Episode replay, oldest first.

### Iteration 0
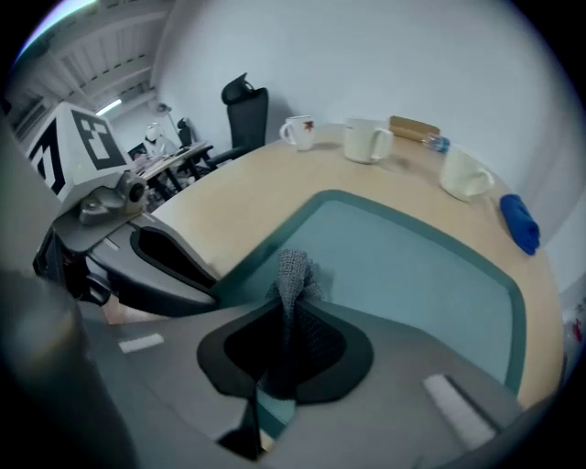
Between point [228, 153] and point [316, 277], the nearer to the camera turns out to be point [316, 277].
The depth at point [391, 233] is 146 mm.

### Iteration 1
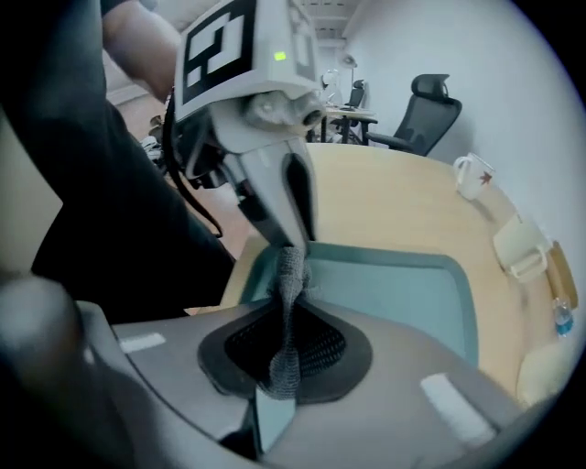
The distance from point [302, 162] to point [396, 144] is 661 mm.
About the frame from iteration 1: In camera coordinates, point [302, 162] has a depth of 117 mm.
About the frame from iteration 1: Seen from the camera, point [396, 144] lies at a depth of 469 mm.

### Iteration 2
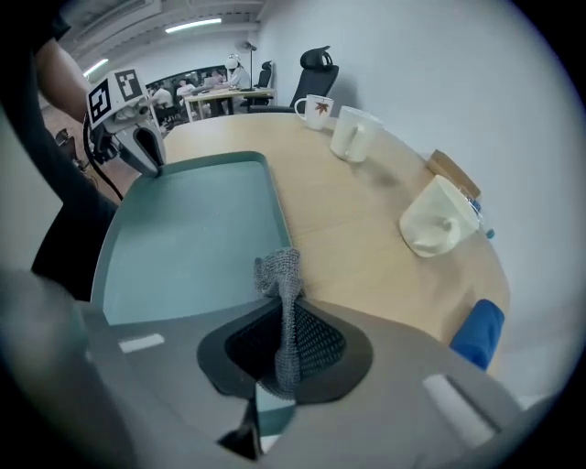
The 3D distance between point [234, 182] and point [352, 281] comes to 201 mm.
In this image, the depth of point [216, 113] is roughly 1241 mm.
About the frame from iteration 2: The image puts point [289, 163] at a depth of 234 mm.
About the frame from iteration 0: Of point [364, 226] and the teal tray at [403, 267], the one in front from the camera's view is the teal tray at [403, 267].
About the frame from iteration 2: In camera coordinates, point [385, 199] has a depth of 213 mm.
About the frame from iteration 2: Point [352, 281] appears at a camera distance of 132 mm.
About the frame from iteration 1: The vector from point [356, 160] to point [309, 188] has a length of 224 mm.
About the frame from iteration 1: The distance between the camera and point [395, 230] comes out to 153 mm.
